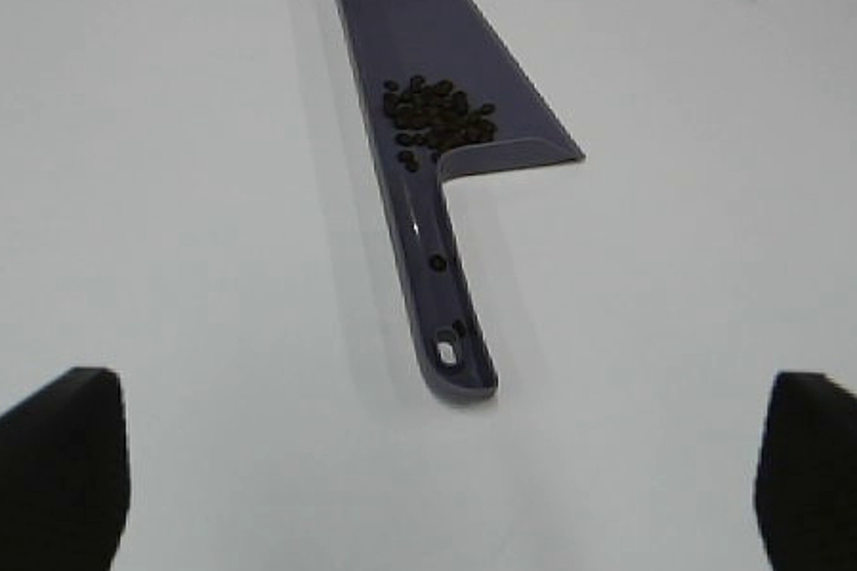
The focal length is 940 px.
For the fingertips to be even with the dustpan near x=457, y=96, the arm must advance 41.9 centimeters.
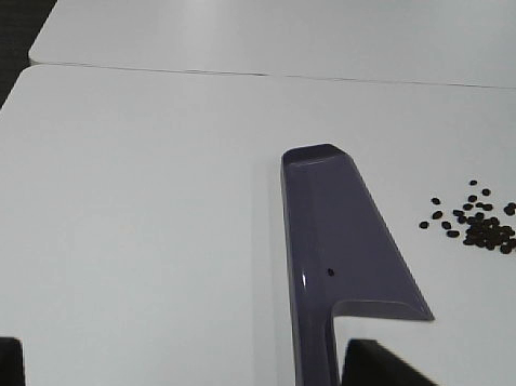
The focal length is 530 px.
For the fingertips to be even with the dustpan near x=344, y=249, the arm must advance 34.5 centimeters.
